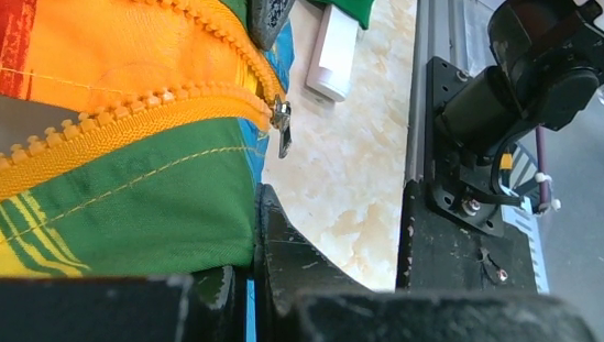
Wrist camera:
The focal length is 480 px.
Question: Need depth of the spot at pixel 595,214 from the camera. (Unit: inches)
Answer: Around 19.3 inches.

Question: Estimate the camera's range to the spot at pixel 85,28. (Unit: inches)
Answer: Around 3.7 inches.

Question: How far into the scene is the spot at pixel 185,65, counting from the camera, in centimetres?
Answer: Around 10.2 centimetres.

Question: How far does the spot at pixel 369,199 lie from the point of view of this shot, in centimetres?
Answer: Around 34.7 centimetres.

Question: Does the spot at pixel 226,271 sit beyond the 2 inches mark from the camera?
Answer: Yes.

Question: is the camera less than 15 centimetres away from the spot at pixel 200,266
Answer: Yes.

